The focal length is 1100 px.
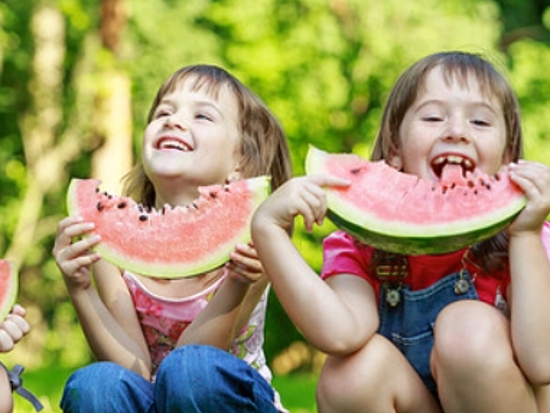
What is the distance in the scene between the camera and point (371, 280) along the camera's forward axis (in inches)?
129

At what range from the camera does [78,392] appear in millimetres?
3262

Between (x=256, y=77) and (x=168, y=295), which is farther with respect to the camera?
(x=256, y=77)

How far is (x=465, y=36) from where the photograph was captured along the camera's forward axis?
14585mm

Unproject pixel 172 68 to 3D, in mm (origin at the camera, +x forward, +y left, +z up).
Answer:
(16376, 1529, 2054)

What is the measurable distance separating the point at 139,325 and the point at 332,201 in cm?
93

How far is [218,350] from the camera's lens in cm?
324

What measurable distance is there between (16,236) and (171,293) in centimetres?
1456

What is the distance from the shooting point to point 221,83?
3823mm

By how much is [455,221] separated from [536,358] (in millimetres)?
421

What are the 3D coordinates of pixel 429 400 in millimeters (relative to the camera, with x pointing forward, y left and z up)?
(3101, -436, -549)

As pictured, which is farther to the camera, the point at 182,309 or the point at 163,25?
the point at 163,25

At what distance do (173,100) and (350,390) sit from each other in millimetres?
1305

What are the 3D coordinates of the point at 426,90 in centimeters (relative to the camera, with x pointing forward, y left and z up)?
(336, -46, 35)

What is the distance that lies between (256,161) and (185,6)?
44.3 ft

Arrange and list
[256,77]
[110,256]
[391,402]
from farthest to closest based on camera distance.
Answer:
[256,77]
[110,256]
[391,402]

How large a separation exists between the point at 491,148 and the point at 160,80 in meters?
13.1

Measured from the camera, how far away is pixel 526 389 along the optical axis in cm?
293

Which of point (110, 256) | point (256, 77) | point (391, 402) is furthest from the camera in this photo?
point (256, 77)

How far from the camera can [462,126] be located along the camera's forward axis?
3.28 meters

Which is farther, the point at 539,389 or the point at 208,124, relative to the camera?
the point at 208,124

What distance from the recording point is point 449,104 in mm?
3308

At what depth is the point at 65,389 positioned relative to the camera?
334 cm
